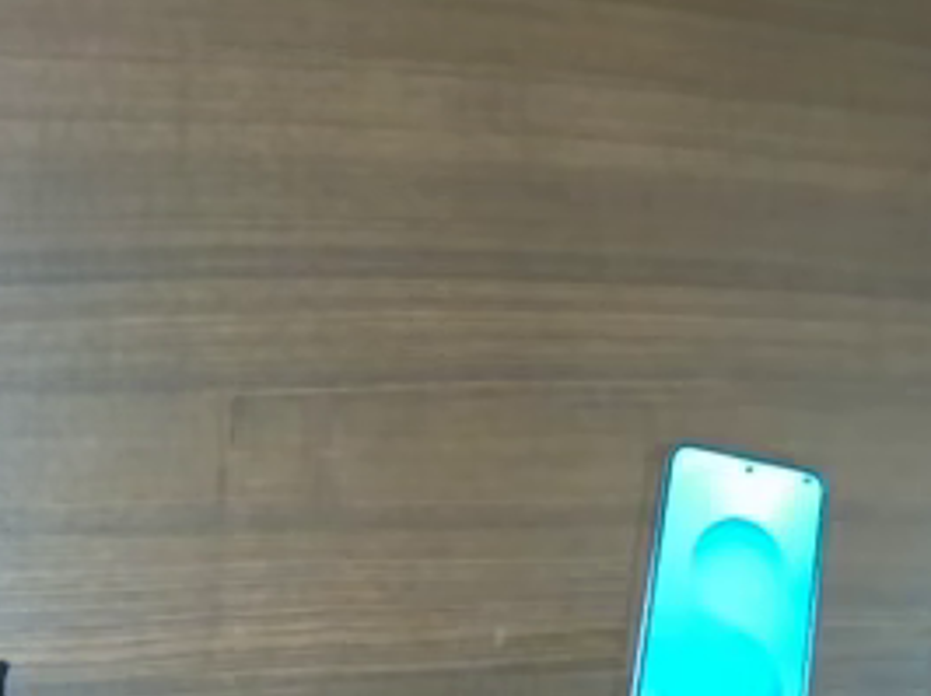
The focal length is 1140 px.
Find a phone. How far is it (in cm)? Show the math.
Position in the image: (729, 617)
Endpoints: (637, 631), (814, 653)
Size in pixels = √((814 - 637)² + (653 - 631)²) = 178 px
True size ≈ 7.4 cm
Depth = focal length × true size / size in pixels = 1140 × 7.4 / 178 = 47.4 cm
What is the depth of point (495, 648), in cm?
43.2
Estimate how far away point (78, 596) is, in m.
0.401
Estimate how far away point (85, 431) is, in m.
0.416
